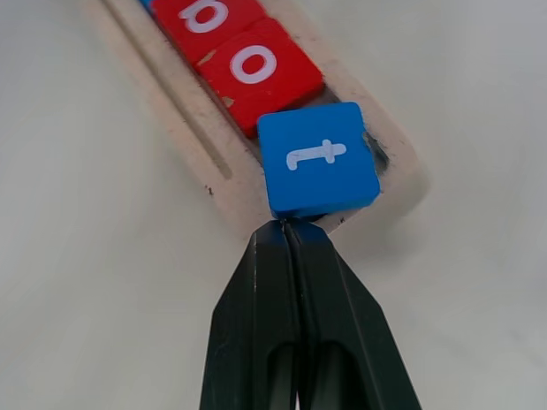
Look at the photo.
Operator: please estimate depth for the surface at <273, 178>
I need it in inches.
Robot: around 3.8 in
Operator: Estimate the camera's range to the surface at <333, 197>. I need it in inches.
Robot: around 3.7 in
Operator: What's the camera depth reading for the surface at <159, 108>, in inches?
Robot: around 4.7 in
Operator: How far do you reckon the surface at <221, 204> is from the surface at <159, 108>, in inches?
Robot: around 1.7 in
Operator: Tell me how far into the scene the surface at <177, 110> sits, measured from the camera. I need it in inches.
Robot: around 4.7 in
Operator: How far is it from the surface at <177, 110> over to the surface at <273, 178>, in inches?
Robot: around 1.8 in
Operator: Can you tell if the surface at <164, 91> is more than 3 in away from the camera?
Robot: yes
